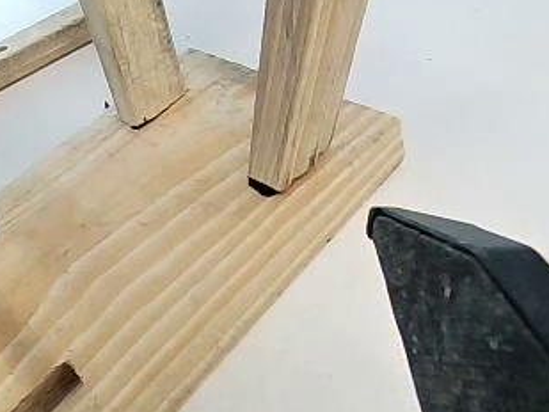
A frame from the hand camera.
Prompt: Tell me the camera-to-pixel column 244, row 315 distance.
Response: 206mm

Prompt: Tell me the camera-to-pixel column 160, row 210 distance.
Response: 229mm

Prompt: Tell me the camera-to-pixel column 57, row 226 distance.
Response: 230mm

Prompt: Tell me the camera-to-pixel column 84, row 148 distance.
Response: 267mm

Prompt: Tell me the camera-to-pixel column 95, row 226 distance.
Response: 227mm

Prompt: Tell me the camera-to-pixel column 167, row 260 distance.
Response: 210mm

